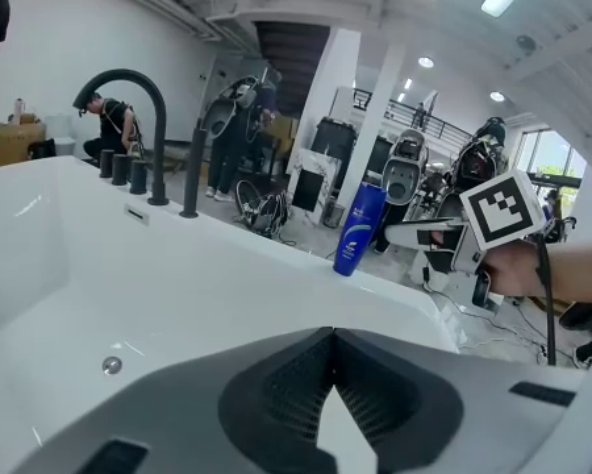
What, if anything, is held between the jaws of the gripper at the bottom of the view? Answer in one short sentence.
The gripper isn't holding anything.
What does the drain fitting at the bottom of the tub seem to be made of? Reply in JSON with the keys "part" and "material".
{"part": "drain fitting", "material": "metal"}
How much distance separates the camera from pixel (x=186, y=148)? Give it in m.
3.801 meters
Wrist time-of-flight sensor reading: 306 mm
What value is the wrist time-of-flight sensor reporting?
306 mm
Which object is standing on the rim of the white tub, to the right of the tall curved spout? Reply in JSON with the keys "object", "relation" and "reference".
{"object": "blue container", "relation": "on", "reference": "rim of the white tub"}
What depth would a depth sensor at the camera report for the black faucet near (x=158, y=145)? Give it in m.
0.410 meters
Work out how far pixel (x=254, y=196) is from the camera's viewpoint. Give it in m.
2.024 meters
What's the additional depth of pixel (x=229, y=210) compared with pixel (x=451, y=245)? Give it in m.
1.965 meters
